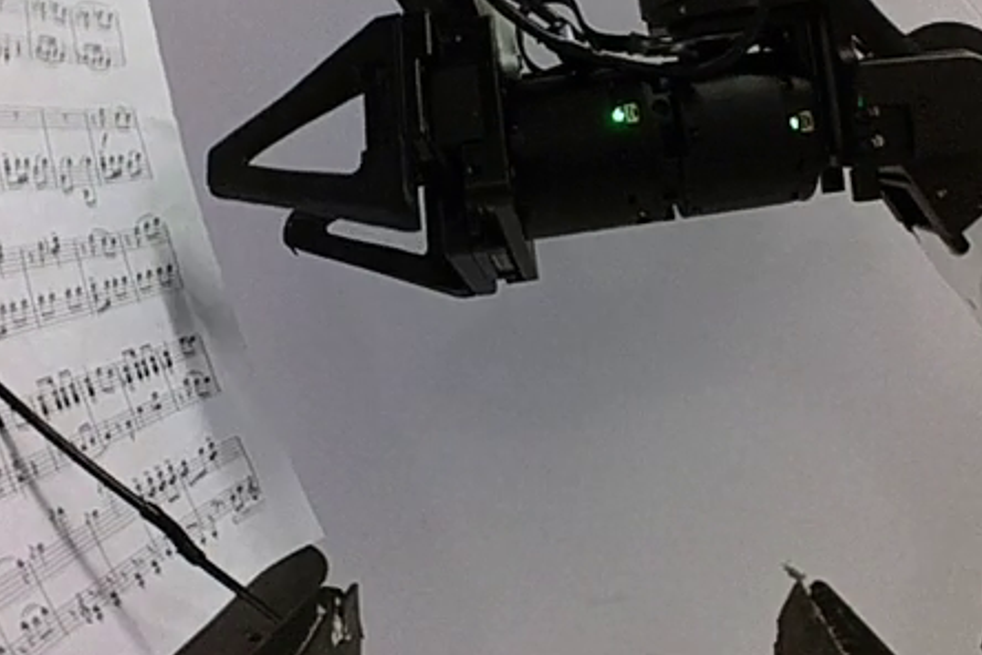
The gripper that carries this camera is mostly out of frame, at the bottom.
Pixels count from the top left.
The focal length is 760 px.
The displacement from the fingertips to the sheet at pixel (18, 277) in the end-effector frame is 16 centimetres to the left, 0 centimetres up and 9 centimetres forward.
